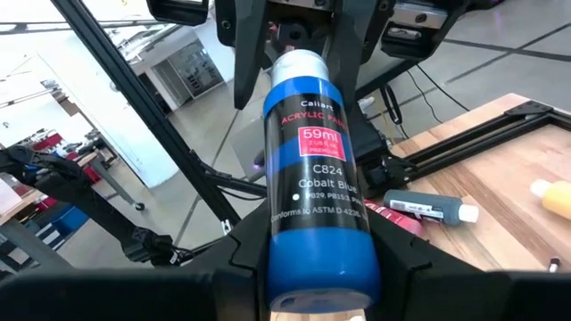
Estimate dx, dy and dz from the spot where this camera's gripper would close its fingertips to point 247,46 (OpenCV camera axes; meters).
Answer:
(-0.027, -0.069, 0.018)

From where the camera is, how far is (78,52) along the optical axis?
3239 millimetres

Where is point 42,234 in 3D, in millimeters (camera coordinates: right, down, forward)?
(-2487, 749, 2947)

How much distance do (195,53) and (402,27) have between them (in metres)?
5.323

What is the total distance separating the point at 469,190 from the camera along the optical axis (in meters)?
0.560

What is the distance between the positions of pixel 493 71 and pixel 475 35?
1147 millimetres

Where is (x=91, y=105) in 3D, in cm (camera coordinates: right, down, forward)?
(-226.1, -65.5, 336.0)

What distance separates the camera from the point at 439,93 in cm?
270.5

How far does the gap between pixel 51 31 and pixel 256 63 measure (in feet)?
13.375

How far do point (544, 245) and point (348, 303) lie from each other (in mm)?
501

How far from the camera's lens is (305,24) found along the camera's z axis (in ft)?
0.580

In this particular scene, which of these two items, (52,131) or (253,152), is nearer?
(253,152)

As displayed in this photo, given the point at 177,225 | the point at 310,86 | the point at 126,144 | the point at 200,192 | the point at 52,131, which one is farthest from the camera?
the point at 52,131

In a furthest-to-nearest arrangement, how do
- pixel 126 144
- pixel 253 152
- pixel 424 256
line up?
1. pixel 126 144
2. pixel 253 152
3. pixel 424 256

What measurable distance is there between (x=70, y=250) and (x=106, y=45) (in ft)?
11.960

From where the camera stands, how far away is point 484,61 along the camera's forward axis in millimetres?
2774

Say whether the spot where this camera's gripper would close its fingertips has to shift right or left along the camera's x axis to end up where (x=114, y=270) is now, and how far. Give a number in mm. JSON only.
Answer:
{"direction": "left", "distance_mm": 32}

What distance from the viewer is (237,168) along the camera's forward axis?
3.453m

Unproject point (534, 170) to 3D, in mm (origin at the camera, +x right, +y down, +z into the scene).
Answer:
(455, 16, 525)

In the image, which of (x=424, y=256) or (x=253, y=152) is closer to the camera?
(x=424, y=256)

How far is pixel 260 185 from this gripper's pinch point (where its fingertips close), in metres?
0.569

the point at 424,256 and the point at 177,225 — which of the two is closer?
the point at 424,256

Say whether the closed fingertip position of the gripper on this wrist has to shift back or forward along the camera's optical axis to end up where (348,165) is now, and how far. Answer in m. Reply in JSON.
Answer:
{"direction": "back", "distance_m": 0.020}

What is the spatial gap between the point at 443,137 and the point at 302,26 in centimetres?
66.8

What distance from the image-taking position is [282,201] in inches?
3.16

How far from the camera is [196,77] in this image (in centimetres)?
506.0

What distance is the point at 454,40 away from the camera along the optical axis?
11.723ft
